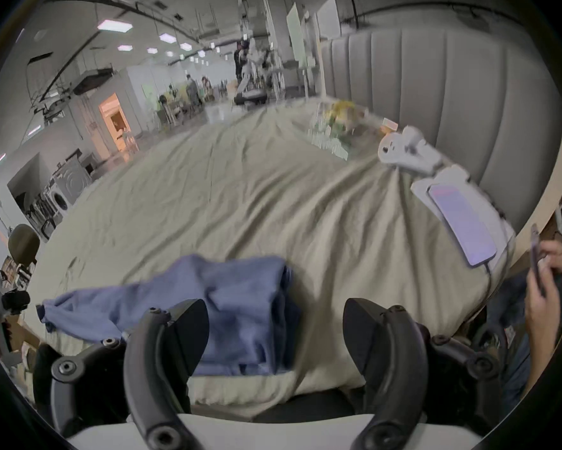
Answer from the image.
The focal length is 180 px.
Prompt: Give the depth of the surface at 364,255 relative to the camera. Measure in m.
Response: 0.213 m

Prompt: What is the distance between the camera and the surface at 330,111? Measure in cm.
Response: 44.6 cm

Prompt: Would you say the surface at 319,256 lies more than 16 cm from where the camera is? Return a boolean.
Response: True

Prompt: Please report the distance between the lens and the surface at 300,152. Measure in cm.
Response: 41.6 cm

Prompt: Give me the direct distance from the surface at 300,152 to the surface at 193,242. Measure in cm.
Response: 31.5 cm

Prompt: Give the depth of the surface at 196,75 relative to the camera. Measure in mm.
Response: 4307 mm

